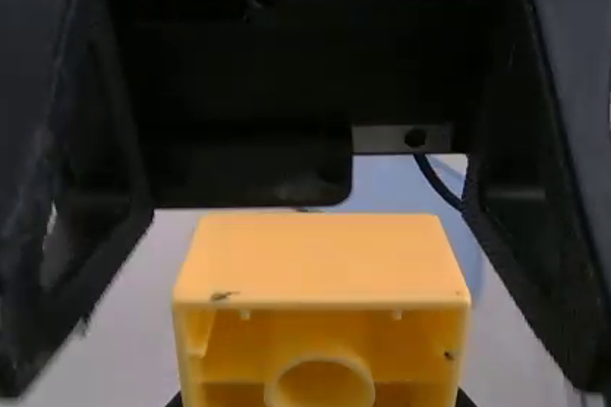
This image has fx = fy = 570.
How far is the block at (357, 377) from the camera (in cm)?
6.3
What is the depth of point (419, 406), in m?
0.069
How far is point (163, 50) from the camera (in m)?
0.128
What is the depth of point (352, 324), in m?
0.063
